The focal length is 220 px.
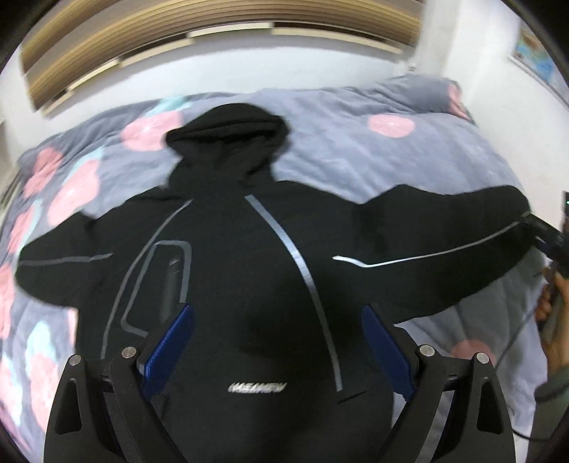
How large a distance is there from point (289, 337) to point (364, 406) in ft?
0.498

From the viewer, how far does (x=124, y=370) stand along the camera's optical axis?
0.056 meters

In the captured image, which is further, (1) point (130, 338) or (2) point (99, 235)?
(2) point (99, 235)

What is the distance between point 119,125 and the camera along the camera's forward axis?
50.9 centimetres

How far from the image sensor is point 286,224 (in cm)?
36.5

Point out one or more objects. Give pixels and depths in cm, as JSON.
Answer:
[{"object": "quilt", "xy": [355, 142], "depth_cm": 47.7}, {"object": "whole jacket", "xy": [249, 285], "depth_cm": 31.3}]

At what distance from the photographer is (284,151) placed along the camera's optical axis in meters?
0.477

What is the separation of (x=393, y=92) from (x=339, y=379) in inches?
29.20

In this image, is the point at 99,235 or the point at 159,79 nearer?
the point at 99,235

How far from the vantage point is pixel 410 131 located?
1.464 ft

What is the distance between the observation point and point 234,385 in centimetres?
24.1

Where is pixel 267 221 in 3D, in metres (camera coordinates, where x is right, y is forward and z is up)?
(-0.024, 0.368, 0.033)

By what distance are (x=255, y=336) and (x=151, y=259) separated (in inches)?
8.38

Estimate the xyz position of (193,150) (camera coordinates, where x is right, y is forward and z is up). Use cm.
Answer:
(-19.6, 43.1, 20.1)

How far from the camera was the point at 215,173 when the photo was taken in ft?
1.349

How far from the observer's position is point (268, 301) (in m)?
0.302

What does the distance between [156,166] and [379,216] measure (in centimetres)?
50.0

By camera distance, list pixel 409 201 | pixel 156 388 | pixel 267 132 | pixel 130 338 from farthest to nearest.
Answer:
pixel 267 132 > pixel 409 201 > pixel 130 338 > pixel 156 388
